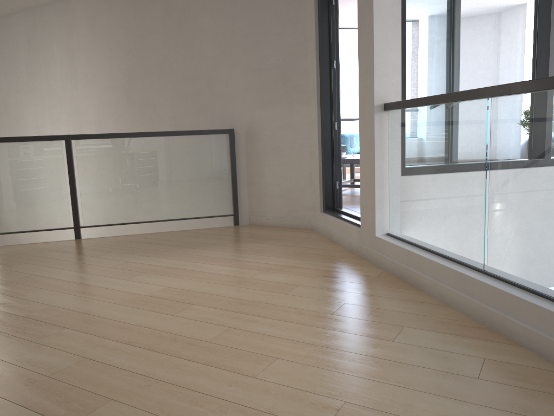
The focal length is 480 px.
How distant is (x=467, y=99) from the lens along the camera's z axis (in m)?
2.37

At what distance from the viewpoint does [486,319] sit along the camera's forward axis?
2.23 m

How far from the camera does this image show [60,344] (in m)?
2.22

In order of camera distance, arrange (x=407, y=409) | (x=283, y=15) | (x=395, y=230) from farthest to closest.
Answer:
(x=283, y=15) → (x=395, y=230) → (x=407, y=409)

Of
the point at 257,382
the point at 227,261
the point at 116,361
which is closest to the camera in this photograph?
the point at 257,382

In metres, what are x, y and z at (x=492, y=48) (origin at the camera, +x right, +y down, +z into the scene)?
(1.60, -1.18, 3.56)

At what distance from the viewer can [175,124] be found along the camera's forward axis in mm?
5386

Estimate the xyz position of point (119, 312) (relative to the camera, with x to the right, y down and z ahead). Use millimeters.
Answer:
(-858, 567, 2612)

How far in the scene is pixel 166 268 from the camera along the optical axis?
11.3 feet

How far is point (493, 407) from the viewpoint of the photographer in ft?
5.20

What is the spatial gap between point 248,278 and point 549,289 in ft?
5.75

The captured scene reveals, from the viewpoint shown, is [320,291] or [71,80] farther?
[71,80]

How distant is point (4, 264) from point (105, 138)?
4.79 ft

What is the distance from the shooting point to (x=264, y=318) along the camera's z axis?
2.44 m

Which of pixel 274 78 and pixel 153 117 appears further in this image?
pixel 153 117

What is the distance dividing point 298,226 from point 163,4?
9.28 feet

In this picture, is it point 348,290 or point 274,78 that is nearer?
point 348,290

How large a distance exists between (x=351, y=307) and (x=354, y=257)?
106 centimetres

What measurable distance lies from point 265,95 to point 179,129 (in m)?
1.17

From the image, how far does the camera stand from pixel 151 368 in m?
1.95

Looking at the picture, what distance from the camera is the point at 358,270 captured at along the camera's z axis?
3.22m

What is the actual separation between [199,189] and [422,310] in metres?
2.98

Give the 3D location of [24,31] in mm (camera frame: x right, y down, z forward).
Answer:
(-3410, -2386, 6482)
